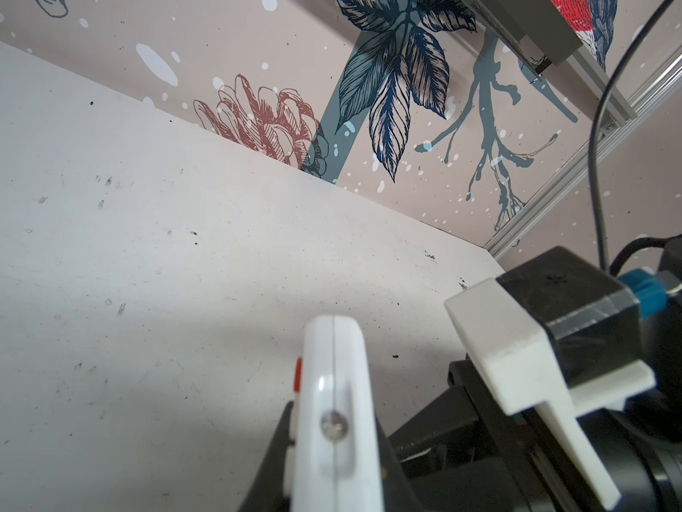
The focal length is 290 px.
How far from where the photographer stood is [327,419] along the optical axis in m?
0.063

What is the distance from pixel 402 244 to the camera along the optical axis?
1.891 feet

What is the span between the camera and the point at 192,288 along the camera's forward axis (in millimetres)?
253

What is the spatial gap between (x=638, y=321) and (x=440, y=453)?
10.7cm

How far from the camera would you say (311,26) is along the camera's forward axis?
1.514 feet

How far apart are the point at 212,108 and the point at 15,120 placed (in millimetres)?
267

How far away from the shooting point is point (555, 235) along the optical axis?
2.599ft

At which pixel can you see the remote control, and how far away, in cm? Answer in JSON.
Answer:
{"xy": [335, 399], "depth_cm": 6.6}

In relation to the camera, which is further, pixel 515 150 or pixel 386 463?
pixel 515 150

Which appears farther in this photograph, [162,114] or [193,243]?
[162,114]

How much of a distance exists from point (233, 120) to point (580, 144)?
837mm

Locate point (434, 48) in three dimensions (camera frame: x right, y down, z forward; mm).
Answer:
(173, -360, 537)

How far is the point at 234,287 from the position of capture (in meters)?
0.280

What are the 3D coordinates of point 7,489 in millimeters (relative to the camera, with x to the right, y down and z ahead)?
(-156, 102, 129)

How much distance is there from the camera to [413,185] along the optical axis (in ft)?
2.337

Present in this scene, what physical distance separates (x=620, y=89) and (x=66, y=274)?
102.6 cm

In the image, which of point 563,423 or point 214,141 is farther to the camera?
point 214,141

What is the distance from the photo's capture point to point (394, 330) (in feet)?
1.217
